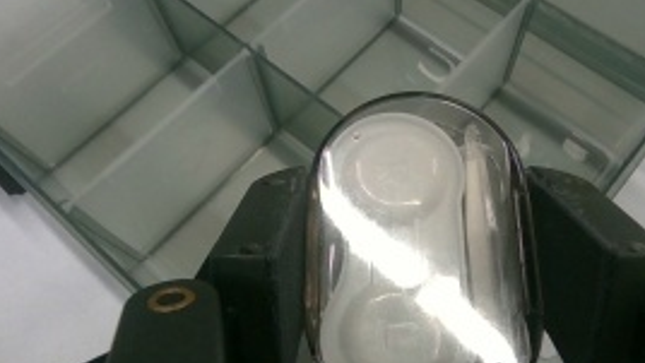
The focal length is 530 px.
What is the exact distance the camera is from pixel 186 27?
17.2 centimetres

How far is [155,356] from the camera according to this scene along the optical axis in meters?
0.06

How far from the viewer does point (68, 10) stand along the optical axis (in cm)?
20.9

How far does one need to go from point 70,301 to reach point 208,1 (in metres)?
0.11

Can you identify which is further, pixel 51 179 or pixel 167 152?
pixel 51 179

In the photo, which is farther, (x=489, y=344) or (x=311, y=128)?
(x=311, y=128)

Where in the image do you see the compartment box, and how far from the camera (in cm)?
(232,78), 14.9 cm

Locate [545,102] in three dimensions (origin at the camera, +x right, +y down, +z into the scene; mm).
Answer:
(77, -28, 177)

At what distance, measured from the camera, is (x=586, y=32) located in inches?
5.52

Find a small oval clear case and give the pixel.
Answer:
(417, 268)

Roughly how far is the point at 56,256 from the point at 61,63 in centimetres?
5.9

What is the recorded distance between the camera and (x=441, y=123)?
0.10 meters

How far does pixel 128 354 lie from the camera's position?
0.207ft

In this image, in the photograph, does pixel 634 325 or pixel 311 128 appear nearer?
pixel 634 325

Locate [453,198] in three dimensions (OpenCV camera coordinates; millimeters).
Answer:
(24, 3, 93)

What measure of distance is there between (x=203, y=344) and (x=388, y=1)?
15.4 cm

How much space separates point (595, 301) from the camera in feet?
0.24

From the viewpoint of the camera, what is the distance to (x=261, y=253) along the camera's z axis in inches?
3.03

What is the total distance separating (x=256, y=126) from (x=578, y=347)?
121mm
